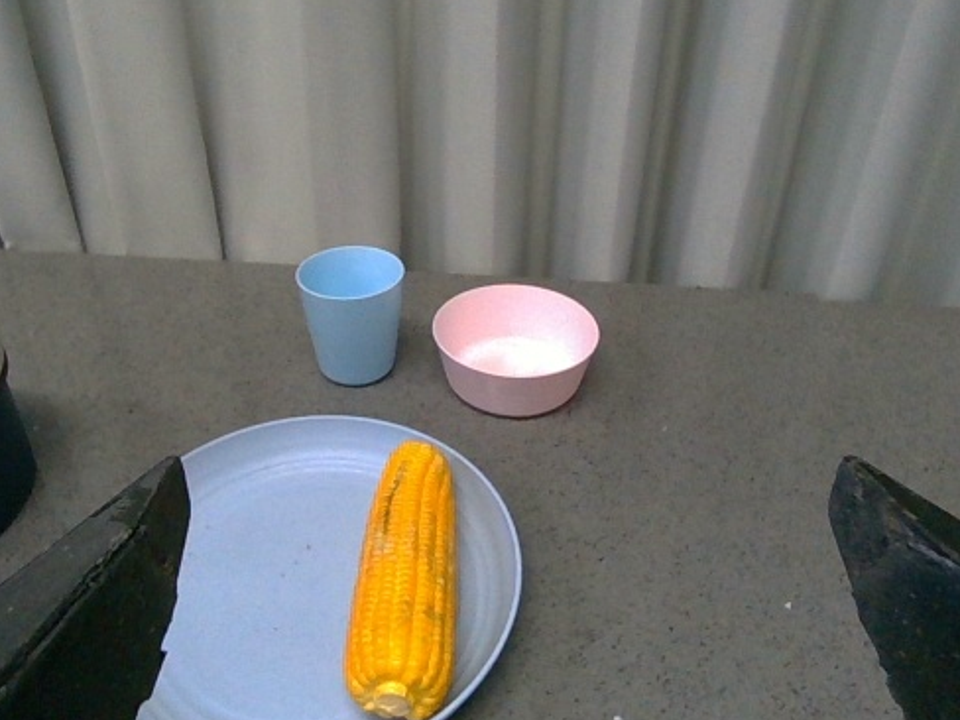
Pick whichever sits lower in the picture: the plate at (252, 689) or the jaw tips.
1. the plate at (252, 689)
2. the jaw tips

1

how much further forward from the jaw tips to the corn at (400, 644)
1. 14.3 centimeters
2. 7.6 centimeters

1

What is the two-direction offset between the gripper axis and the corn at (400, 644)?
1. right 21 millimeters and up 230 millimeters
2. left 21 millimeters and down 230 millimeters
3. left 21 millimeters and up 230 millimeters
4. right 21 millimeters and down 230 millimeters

2

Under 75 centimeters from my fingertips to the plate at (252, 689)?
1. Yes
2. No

1

